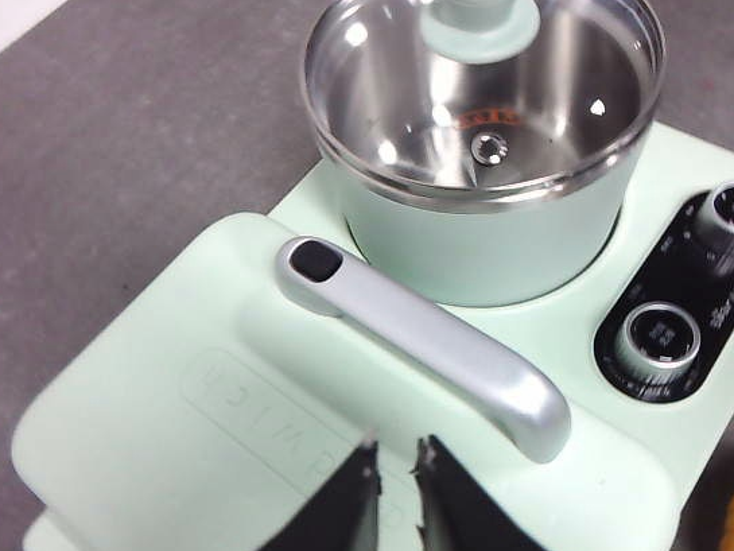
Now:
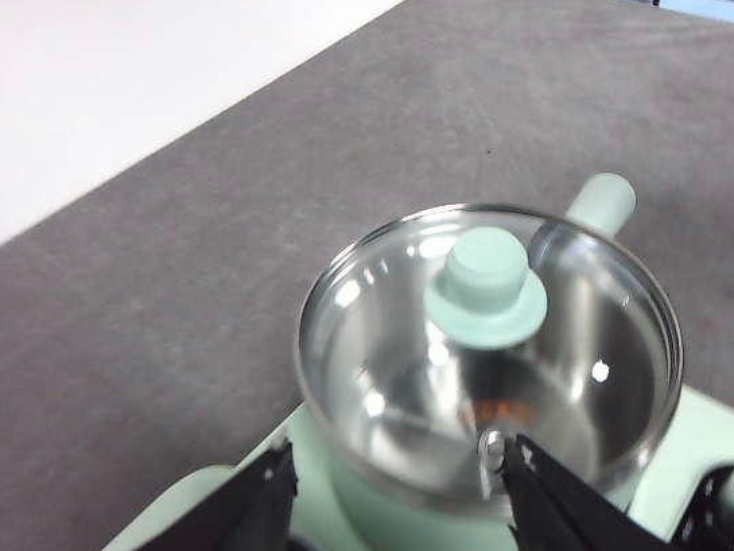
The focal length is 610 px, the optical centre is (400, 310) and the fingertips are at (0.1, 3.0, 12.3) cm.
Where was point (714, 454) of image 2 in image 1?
[697, 184]
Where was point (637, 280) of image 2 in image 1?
out of view
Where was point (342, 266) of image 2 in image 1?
[346, 4]
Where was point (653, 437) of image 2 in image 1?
[628, 136]
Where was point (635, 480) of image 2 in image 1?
[608, 185]
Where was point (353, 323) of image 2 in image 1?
[359, 68]
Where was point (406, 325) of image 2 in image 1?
[410, 88]
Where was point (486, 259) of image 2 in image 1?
out of view
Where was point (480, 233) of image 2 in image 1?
out of view
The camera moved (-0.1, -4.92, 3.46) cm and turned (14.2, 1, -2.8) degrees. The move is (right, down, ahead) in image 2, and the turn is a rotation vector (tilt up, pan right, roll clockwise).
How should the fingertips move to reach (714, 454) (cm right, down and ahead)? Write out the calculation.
Same point in image 1: (697, 184)
Lens distortion: small
Without the rotation = (697, 184) rotated by (-14.2, -1, 2.8) degrees = (681, 351)
Parallax in y = 351 - 454 = -103 px
Pixels from centre = 351 - 310 = 41 px
Depth = (focal length * move down - pixels from centre * move ahead) / parallax = (610 * (-4.92) - 41 * 3.46) / (-103) = (-3001.2 - 141.86) / (-103) = -3143.06 / (-103) = 30.5 cm
Right of the camera = (x - centre x) * depth / focal length = (714 - 400) * 30.5 / 610 = 15.7 cm
Down from the camera = (y - centre y) * depth / focal length = (454 - 310) * 30.5 / 610 = 7.2 cm
From the fingertips = (right, down, depth) - fingertips = (15.7, 7.2, 30.5) - (0.1, 3.0, 12.3) = (15.6, 4.2, 18.2) cm
Would the fingertips close on that exact spot? no
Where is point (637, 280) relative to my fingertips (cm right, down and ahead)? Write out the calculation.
Same point in image 1: out of view, so can't triangulate
Estimated depth: about 26.6 cm
Right of the camera = (x - centre x) * depth / focal length = (637 - 400) * 26.6 / 610 = 10.3 cm
Down from the camera = (y - centre y) * depth / focal length = (280 - 310) * 26.6 / 610 = -1.3 cm
From the fingertips = (right, down, depth) - fingertips = (10.3, -1.3, 26.6) - (0.1, 3.0, 12.3) = (10.2, -4.3, 14.3) cm
Would the fingertips close on that exact spot? no
